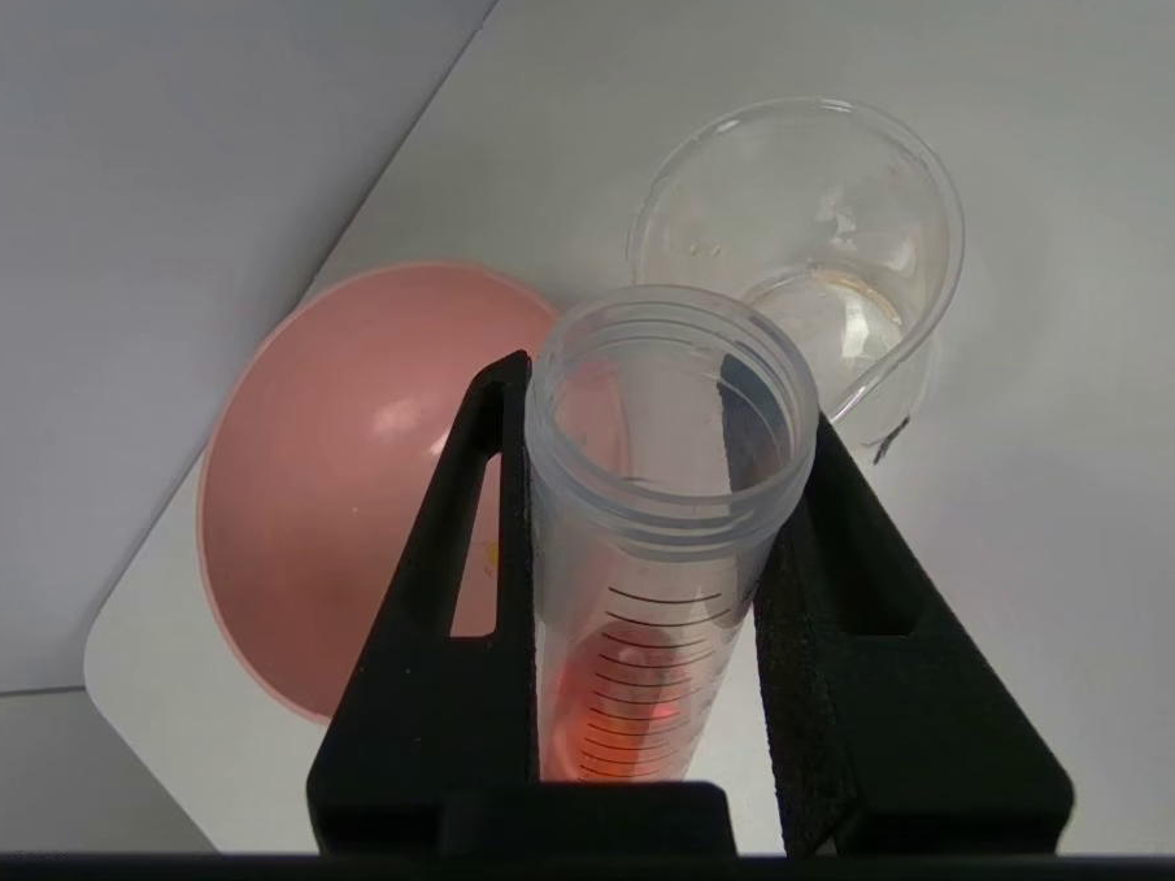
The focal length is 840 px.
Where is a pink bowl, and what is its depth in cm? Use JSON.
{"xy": [326, 444], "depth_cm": 32.1}
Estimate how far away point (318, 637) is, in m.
0.290
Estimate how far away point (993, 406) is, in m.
0.282
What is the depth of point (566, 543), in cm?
9.9
